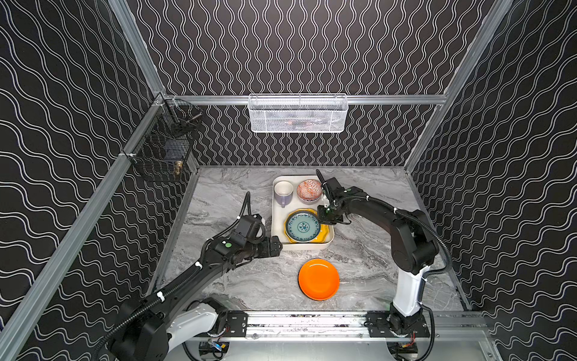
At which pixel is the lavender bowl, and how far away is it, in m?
(306, 197), 1.057 m
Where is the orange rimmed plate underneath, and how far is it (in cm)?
(319, 279), 85.0 cm
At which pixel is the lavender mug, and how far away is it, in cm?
(283, 189), 107.1 cm
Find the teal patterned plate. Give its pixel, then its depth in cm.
(303, 226), 97.0 cm
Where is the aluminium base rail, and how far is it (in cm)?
(245, 326), 75.2 cm
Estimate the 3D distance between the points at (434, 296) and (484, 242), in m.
0.256
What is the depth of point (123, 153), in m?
0.695
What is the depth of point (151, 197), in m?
0.893
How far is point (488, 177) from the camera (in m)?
0.745
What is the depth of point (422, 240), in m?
0.544
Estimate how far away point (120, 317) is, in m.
0.410
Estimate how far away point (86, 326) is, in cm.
60.3
